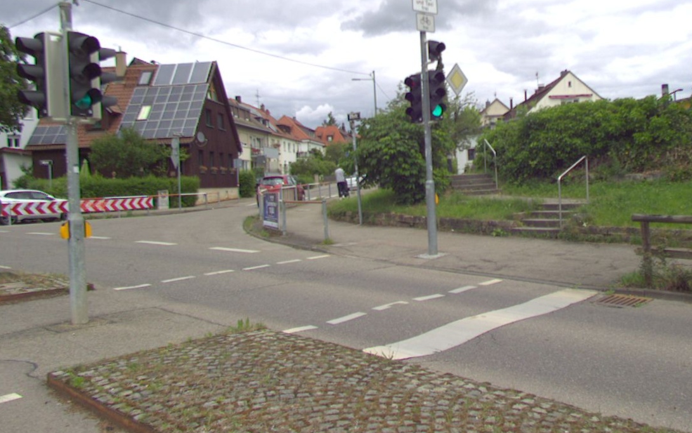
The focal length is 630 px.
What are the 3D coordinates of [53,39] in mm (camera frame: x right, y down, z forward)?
(-3018, -1804, 6926)

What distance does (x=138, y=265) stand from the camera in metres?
12.8

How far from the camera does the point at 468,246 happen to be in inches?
486

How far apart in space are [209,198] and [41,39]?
36.8m

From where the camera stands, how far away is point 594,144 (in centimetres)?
1518

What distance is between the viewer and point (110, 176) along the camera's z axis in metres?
38.5

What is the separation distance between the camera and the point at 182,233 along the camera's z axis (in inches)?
790

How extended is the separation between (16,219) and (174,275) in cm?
2042

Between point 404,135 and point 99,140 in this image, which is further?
point 99,140

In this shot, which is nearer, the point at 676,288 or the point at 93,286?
the point at 676,288

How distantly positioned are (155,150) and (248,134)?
30.0 metres

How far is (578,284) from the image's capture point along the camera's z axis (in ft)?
27.4

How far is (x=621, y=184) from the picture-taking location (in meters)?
14.3

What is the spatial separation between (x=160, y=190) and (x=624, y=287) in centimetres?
3322

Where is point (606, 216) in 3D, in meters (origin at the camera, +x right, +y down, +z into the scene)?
(4.98, 0.00, 11.62)

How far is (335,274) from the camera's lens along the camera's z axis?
10.5 m

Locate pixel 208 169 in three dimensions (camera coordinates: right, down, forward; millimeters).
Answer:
(-9009, -3091, 43752)

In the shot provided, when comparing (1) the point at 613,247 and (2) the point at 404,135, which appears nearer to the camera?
(1) the point at 613,247

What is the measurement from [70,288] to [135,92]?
3653 centimetres

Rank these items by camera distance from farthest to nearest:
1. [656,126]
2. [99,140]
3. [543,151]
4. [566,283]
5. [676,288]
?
[99,140]
[543,151]
[656,126]
[566,283]
[676,288]

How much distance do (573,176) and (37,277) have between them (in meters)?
11.6

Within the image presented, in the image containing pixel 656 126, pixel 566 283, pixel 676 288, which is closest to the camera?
pixel 676 288

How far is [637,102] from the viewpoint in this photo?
14.9 metres
